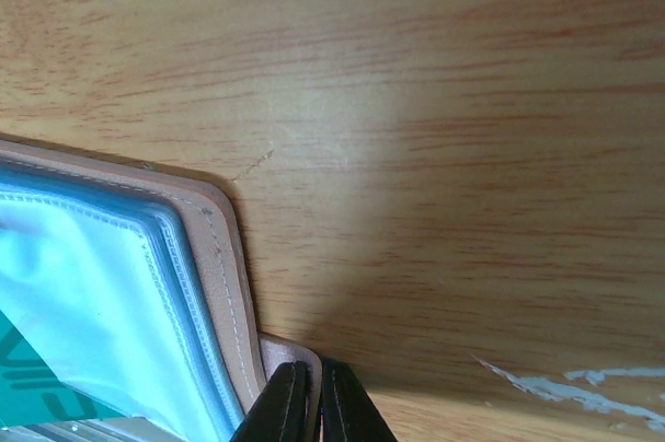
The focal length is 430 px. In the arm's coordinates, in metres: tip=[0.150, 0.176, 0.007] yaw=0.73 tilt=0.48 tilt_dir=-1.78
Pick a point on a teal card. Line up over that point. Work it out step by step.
Teal card: at (11, 387)
Where the gripper would land: (319, 372)
Offset right in the picture ≈ -0.085 m
Offset up in the picture ≈ -0.026 m
Picture right, in the arm's axes = (cos(yaw), sin(yaw)) = (cos(0.73), sin(0.73)) = (0.745, 0.667)
Picture up, in the arm's axes = (-sin(yaw), cos(yaw)) = (-0.667, 0.745)
Move = offset right × picture right + offset up × picture up = -0.085 × (0.745, 0.667) + (-0.026) × (-0.667, 0.745) = (-0.046, -0.076) m
New position = tip + move = (0.150, 0.176) + (-0.046, -0.076) = (0.104, 0.100) m
Distance to move = √((-0.046)² + (-0.076)²) = 0.089 m
Lined up already (within 0.02 m)? 0.089 ≥ 0.02, so no
